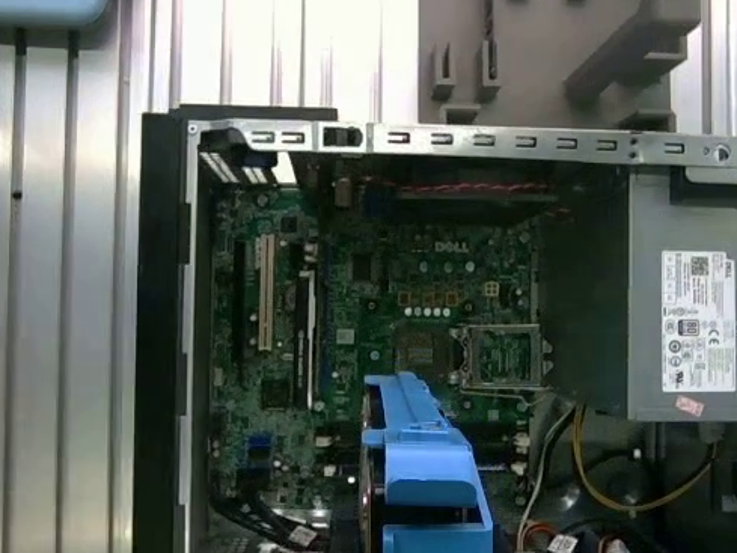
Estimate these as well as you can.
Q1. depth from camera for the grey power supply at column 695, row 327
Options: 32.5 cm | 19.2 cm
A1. 32.5 cm

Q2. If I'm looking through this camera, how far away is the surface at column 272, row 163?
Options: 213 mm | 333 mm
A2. 333 mm

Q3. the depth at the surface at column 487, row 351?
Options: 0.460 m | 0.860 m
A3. 0.460 m

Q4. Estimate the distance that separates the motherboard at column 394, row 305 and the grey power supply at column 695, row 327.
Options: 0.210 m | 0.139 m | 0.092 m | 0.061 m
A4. 0.210 m

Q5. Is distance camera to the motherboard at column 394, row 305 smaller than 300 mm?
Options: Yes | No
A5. No

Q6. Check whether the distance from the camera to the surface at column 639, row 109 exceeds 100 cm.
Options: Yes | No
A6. No

